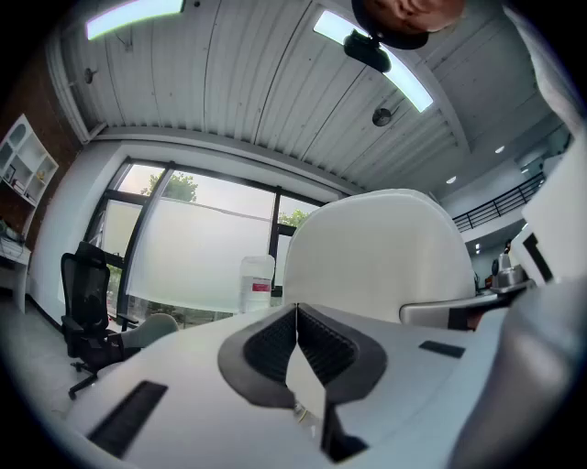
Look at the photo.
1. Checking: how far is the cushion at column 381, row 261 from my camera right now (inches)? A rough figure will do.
about 6 inches
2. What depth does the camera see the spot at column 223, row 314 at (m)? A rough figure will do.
about 1.32 meters
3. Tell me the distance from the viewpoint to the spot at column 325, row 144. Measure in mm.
about 1637 millimeters
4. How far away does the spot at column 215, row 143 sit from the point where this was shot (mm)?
about 1417 millimeters
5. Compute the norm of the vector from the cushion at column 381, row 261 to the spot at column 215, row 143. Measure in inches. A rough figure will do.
about 81 inches
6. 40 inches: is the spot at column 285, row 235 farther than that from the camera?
yep
